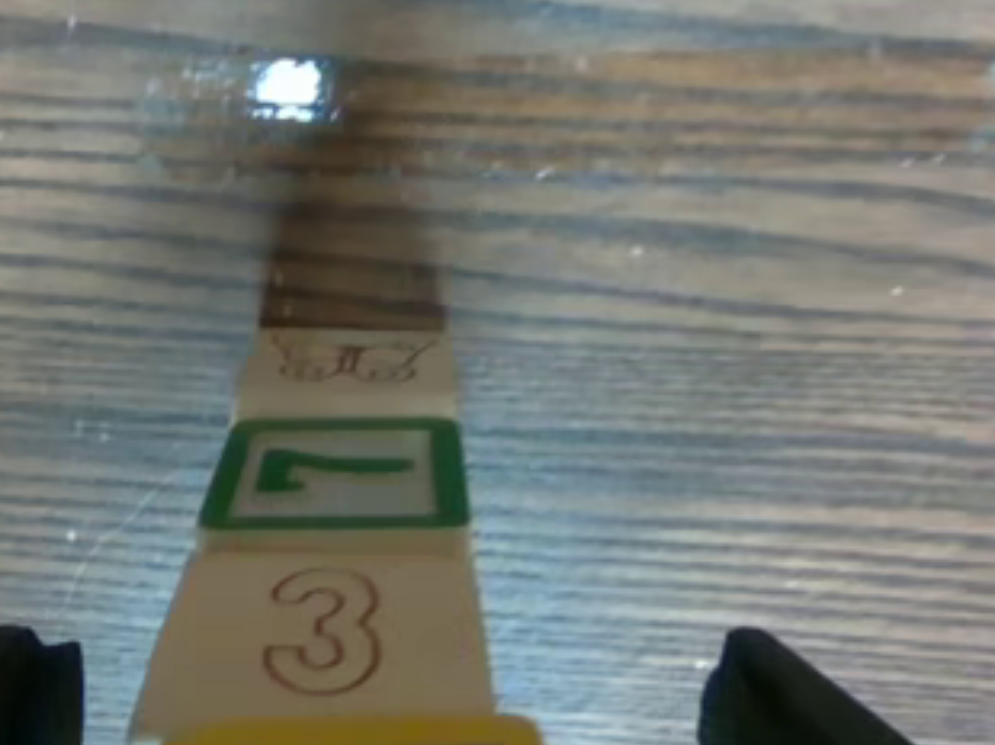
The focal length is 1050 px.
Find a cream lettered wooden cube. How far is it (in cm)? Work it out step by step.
Pixel: (309, 637)
Opposite edges: (147, 678), (476, 604)
Size in the image = sqrt((476 - 147)^2 + (678 - 604)^2) = 337 px
Real size ≈ 3.1 cm
Depth = focal length * real size / size in the image = 1050 * 3.1 / 337 = 9.7 cm
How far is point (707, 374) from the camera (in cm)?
16.6
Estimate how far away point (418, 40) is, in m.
0.15
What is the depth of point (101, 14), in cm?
15.2
